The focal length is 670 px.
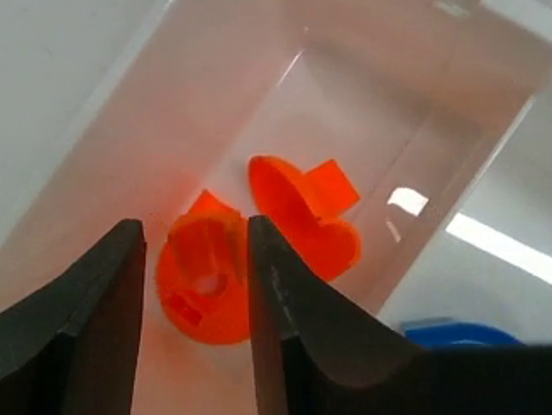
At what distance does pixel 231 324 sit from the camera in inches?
9.21

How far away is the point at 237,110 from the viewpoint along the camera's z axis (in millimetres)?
236

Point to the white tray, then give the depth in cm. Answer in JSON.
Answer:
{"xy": [183, 73], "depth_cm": 18.5}

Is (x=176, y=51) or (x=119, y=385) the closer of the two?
(x=119, y=385)

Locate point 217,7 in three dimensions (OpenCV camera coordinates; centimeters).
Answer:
(-1.6, -5.5, 17.8)

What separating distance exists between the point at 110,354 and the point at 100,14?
0.193 meters

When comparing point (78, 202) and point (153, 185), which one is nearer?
point (78, 202)

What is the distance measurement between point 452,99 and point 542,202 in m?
0.047

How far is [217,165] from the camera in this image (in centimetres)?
24.6

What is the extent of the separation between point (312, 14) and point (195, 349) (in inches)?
4.93

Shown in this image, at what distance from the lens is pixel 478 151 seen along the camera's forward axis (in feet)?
0.706

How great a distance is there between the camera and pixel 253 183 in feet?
0.753

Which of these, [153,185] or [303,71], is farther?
[303,71]

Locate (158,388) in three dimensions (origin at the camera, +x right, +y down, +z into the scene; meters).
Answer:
(-0.043, 0.066, 0.249)

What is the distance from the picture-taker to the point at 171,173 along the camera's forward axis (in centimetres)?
21.9

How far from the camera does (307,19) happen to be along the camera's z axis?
0.728ft

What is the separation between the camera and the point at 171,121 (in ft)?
0.643

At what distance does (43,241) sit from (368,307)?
0.363ft
